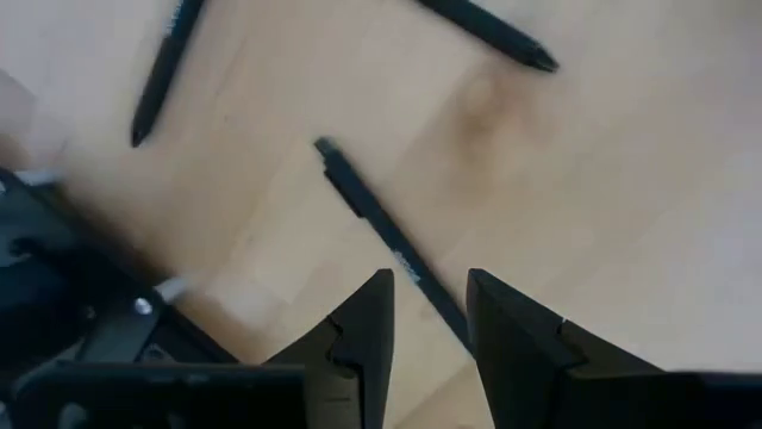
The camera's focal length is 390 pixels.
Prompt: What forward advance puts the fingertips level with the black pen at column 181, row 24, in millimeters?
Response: 105 millimeters.

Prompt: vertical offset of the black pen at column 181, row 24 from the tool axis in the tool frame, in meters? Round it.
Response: 0.08 meters up.

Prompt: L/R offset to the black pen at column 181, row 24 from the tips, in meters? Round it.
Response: 0.11 meters left.

